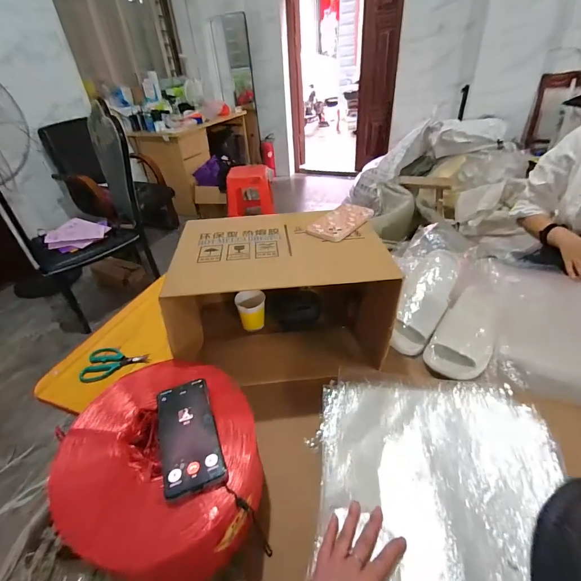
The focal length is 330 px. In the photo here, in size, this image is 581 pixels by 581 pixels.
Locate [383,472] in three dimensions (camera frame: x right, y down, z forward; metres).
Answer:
(0.144, 0.280, 0.502)

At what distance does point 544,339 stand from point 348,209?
0.531 meters

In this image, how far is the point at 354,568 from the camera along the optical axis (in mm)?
412

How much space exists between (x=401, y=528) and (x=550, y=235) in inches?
40.11

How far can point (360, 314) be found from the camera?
71.1 cm

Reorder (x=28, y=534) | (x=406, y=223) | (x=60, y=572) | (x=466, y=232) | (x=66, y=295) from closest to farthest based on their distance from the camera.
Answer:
(x=28, y=534) → (x=60, y=572) → (x=406, y=223) → (x=66, y=295) → (x=466, y=232)

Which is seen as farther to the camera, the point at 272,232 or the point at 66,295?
the point at 66,295

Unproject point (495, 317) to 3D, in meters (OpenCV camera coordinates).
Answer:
(0.499, 0.066, 0.791)

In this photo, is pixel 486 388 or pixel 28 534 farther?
pixel 486 388

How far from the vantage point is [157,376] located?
0.546 metres

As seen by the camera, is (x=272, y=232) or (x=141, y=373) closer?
(x=141, y=373)

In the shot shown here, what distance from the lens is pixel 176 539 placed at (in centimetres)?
37.4

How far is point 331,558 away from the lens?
1.377 ft

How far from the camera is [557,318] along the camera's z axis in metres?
0.766

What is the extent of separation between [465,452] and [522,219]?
975 millimetres

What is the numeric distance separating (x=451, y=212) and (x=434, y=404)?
7.800ft

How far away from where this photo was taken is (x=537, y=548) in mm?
282

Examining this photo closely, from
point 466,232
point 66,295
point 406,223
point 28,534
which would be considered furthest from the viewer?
point 466,232

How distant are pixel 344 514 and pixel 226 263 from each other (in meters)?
0.442

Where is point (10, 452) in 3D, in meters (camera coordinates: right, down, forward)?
(-1.246, 0.724, 1.449)

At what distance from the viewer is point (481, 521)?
1.448ft

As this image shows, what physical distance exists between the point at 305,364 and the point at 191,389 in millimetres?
352

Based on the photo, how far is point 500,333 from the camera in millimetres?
771
